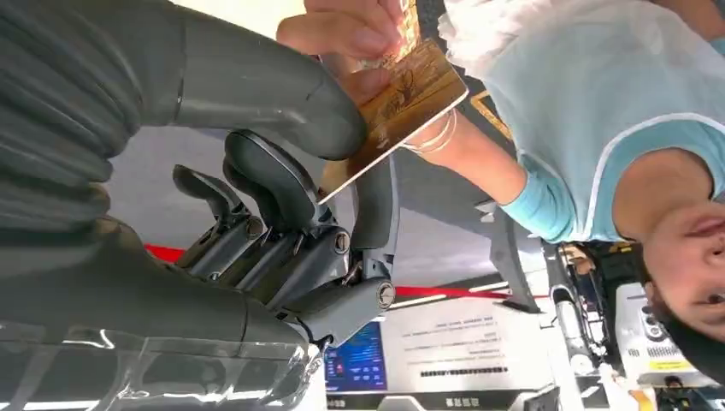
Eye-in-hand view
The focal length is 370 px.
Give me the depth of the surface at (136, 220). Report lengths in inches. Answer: 91.6 inches
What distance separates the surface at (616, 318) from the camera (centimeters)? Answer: 146.6 centimeters
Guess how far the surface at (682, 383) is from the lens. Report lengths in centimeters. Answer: 133.1 centimeters
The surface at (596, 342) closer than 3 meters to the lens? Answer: yep
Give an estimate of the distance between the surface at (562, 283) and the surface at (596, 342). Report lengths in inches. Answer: 10.2 inches
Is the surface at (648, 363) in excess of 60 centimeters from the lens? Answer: yep
